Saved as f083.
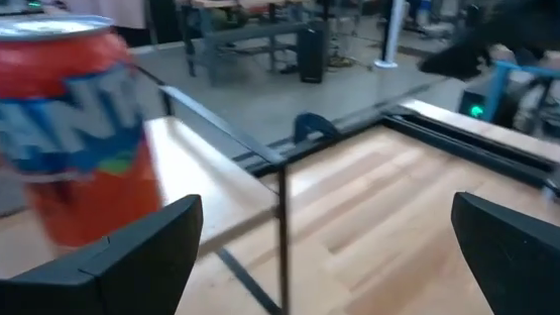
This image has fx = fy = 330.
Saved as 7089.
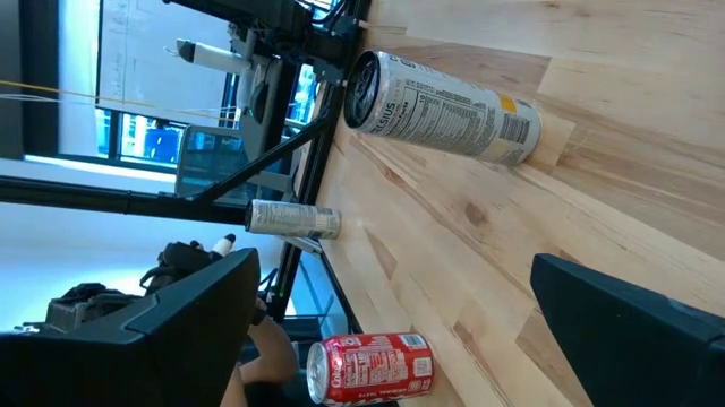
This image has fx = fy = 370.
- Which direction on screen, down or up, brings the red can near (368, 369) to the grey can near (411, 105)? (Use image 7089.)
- Up.
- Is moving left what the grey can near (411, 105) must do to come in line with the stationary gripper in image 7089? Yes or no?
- Yes.
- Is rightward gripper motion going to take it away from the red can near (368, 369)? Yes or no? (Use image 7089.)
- Yes.
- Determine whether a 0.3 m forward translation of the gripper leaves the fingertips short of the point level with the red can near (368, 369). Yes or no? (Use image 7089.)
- No.
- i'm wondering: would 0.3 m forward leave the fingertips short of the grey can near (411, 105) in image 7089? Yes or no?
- No.
